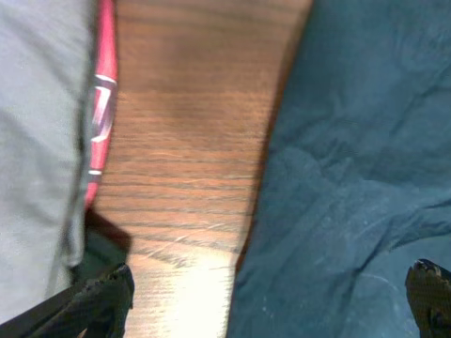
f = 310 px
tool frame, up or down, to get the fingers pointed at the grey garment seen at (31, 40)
up
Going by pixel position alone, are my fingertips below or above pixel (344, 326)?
above
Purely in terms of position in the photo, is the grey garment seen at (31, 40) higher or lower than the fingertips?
higher
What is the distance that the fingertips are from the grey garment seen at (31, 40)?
8.5 inches
